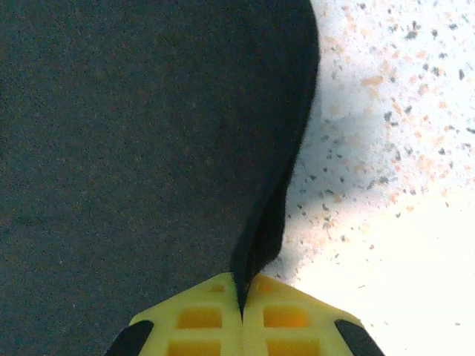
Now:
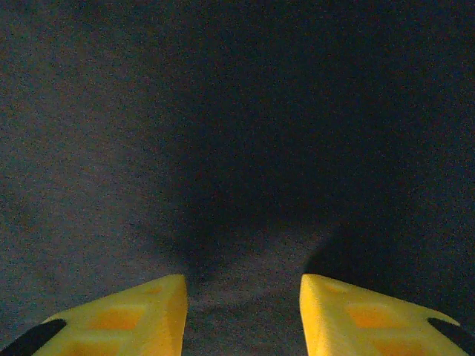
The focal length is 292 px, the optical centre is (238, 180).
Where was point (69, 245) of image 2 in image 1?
[11, 49]
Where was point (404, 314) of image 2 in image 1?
on the gripper
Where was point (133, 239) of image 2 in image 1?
[47, 21]
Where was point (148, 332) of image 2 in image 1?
on the gripper
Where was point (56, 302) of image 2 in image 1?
[8, 109]
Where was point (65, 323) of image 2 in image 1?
on the gripper
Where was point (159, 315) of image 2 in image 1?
on the gripper
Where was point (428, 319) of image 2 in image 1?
on the gripper
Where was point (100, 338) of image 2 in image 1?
on the gripper
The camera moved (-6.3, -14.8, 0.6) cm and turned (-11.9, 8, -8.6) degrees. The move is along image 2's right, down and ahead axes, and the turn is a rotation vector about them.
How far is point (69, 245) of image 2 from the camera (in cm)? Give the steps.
Match in image 1: (11, 49)
Lens distortion: small
Without the rotation = (11, 49) rotated by (11.9, -8, 8.6) degrees = (-72, -108)
Parallax in y = -108 − 245 = -353 px
Pixels from centre = -108 − 180 = -288 px
Depth = (focal length × move down − pixels from centre × move ahead) ÷ parallax = (292 × (-14.8) − (-288) × 0.6) ÷ (-353) = (-4321.6 − (-172.8)) ÷ (-353) = -4148.8 ÷ (-353) = 11.8 cm
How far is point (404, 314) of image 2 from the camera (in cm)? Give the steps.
Match in image 1: it moves with the camera, so can't triangulate
Depth ≈ 6.5 cm
